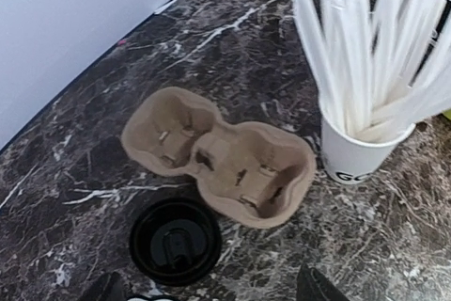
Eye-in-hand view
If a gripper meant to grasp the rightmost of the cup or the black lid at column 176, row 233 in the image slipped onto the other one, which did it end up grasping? the black lid
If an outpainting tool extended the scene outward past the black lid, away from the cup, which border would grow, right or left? left
